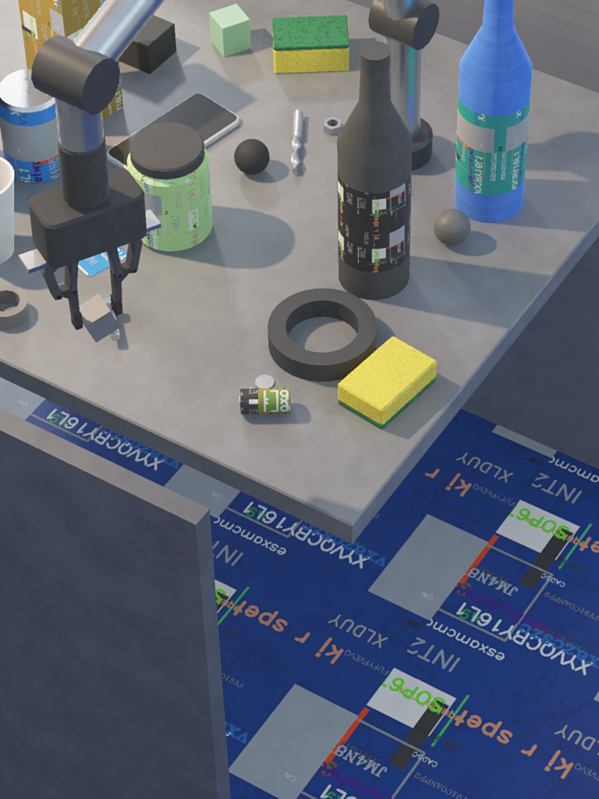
How far into the scene is the coin at (264, 381), counting from the camera, in m? Number only.
Answer:
2.37
How far into the scene is the bottle at (374, 186), counting from the camera, in m? Number only.
Answer:
2.34
How far into the scene is the block at (97, 318), counting from the camera, in m? Number only.
Answer:
2.19
How far into the scene is the spot at pixel (27, 33), counting from the camera, in m? Number only.
Answer:
2.60
